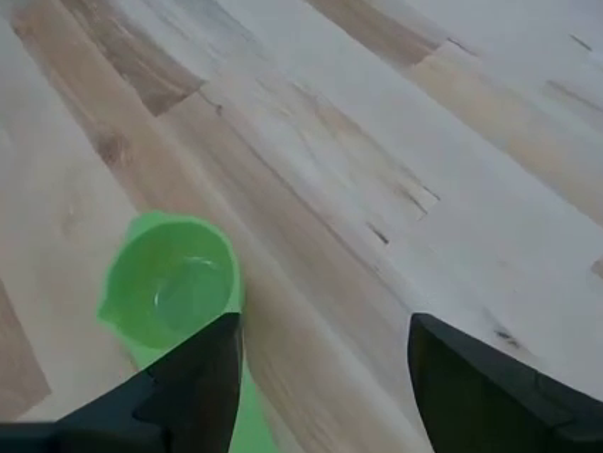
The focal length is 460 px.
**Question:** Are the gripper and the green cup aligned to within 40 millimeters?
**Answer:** No

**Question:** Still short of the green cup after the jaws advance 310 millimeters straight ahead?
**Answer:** No

